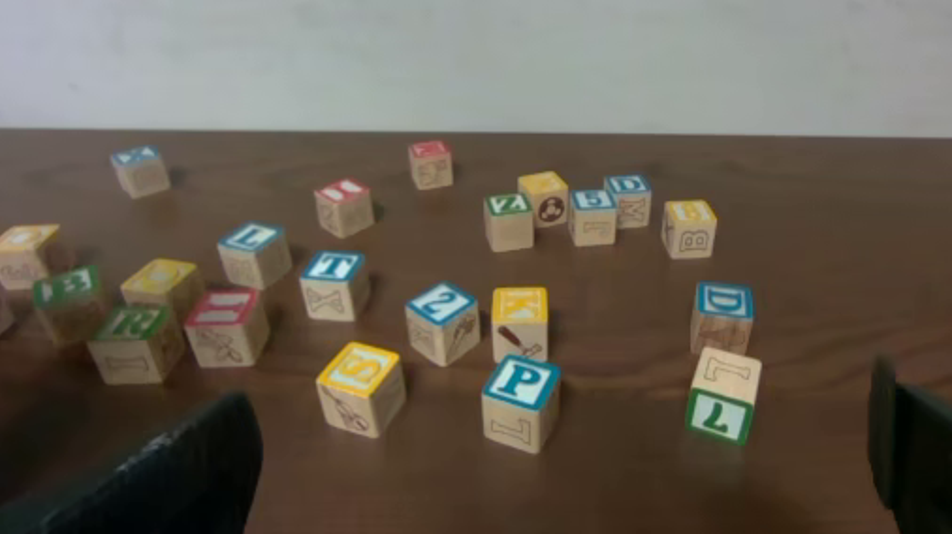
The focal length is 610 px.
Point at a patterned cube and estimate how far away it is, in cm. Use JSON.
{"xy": [441, 313], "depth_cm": 33.3}
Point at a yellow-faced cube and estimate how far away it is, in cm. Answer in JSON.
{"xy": [687, 226], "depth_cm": 42.7}
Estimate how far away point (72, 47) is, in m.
0.572
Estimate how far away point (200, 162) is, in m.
0.553
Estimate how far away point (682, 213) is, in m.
0.435
